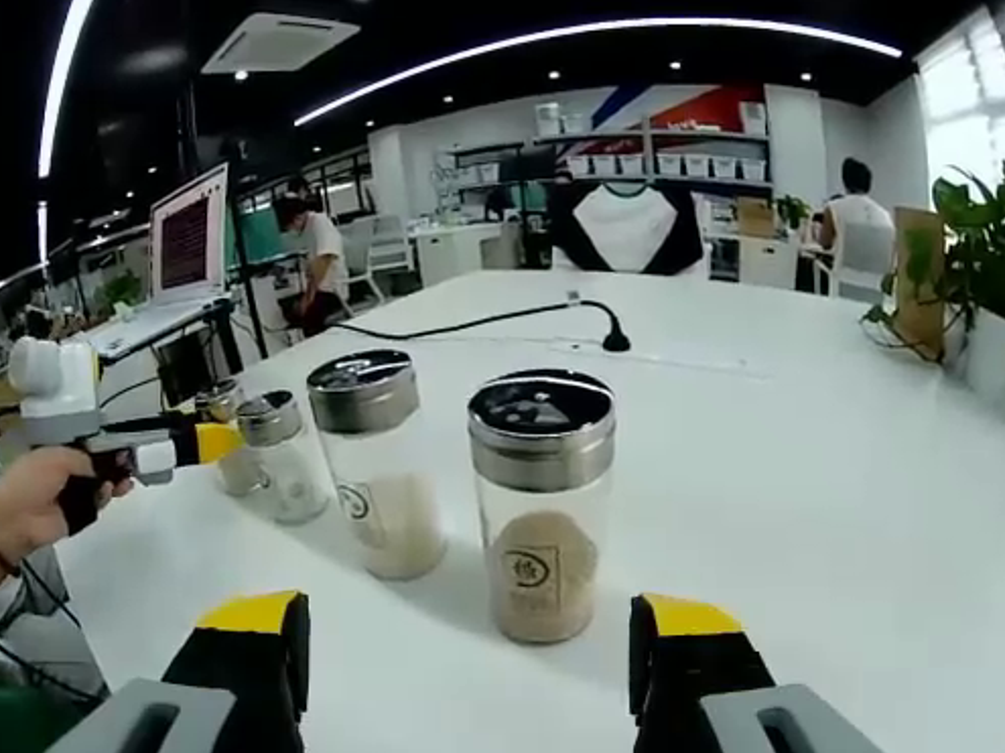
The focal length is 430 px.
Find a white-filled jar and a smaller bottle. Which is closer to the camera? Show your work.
White-filled jar: pixel (362, 392), depth ≈ 18.4 cm
Smaller bottle: pixel (277, 449), depth ≈ 25.6 cm
Compare the depths: 18.4 < 25.6
Answer: white-filled jar
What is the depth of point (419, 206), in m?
5.630
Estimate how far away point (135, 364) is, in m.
1.436
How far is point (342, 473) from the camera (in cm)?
20.3
